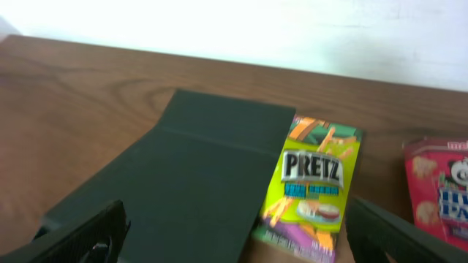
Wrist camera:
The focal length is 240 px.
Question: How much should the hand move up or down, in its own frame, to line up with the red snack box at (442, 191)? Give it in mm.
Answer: The gripper should go 62 mm down.

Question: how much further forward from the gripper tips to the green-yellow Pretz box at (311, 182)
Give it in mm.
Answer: 131 mm.

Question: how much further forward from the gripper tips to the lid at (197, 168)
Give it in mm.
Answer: 170 mm.

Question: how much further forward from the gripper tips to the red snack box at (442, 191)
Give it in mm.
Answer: 94 mm.

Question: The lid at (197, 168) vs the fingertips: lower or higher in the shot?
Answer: In the shot, the lid at (197, 168) appears higher than the fingertips.

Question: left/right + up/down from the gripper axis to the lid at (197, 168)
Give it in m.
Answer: Go 0.042 m left and 0.090 m down.

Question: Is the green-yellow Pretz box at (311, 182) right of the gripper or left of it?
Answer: right

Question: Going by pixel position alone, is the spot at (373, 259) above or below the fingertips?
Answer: In the shot, the spot at (373, 259) is below the fingertips.

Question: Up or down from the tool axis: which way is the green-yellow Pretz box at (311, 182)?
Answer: Shift down.

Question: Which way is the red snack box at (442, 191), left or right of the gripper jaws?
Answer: Right, judging by the image.

